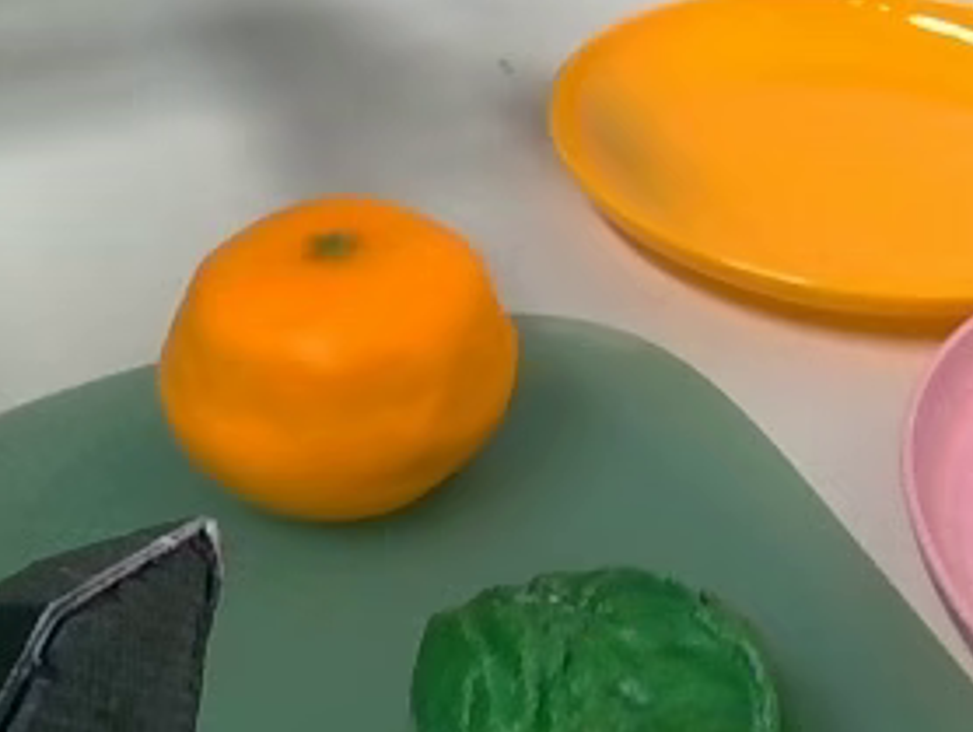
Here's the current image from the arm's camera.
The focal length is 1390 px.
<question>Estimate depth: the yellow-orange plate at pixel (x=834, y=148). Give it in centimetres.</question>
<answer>about 44.1 centimetres</answer>
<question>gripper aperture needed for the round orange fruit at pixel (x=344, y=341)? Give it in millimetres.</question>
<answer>about 67 millimetres</answer>
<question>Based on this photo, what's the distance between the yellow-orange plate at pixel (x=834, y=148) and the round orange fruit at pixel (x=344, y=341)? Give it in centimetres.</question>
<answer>about 23.1 centimetres</answer>
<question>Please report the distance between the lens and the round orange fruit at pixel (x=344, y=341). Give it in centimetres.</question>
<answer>about 26.5 centimetres</answer>
